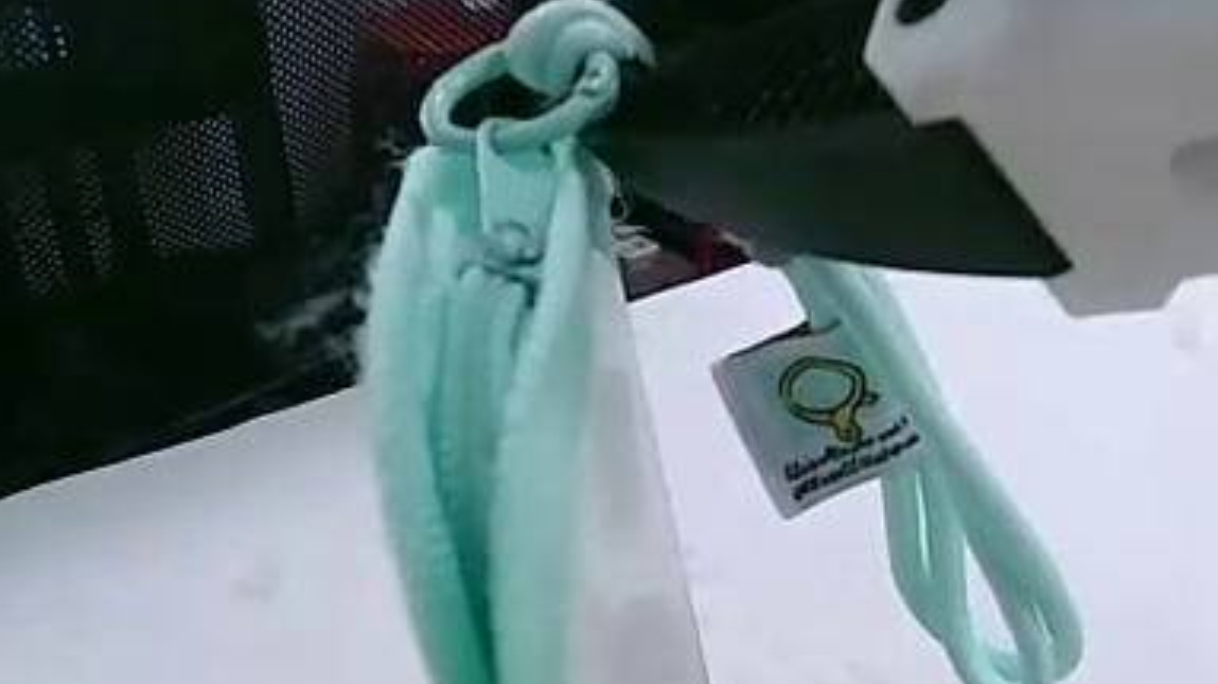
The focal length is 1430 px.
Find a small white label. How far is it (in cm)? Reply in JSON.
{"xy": [825, 431], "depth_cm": 20.6}
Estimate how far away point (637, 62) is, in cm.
18.9
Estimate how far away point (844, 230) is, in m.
0.161
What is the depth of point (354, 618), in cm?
43.6
